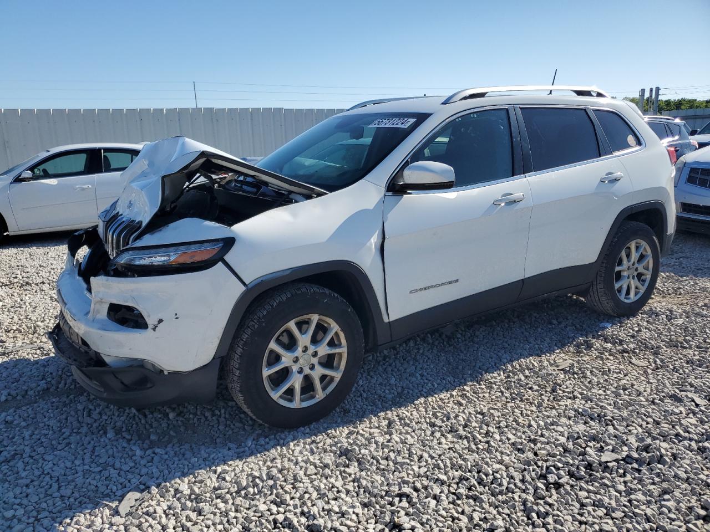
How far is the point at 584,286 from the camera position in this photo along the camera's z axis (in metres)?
4.36

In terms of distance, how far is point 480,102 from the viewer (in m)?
3.71

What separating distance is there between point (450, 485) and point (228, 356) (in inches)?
50.5

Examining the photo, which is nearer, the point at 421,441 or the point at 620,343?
the point at 421,441

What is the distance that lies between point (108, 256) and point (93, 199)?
5.82 m

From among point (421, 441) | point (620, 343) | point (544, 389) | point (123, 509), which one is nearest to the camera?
point (123, 509)

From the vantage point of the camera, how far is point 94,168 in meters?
8.68

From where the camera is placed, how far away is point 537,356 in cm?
400

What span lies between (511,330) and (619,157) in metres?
1.63

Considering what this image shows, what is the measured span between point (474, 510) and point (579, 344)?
2.19m

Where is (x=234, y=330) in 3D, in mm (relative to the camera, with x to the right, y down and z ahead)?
(-615, 329, 2770)

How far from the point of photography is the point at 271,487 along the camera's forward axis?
260 cm

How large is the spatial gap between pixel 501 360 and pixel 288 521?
2103 millimetres

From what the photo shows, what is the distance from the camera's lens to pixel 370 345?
10.8 ft

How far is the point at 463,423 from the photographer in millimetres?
3109

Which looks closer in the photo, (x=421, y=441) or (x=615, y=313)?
(x=421, y=441)

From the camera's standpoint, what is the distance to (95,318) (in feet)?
9.20

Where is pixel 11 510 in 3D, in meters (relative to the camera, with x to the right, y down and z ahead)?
(-1.54, 1.10, 2.44)

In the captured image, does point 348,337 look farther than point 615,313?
No

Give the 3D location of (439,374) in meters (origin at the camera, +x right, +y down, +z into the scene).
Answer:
(0.58, 0.75, 3.75)

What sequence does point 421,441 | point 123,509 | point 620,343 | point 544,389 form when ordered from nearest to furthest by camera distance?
point 123,509 → point 421,441 → point 544,389 → point 620,343

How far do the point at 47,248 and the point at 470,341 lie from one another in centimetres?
675

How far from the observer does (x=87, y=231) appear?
3.75m
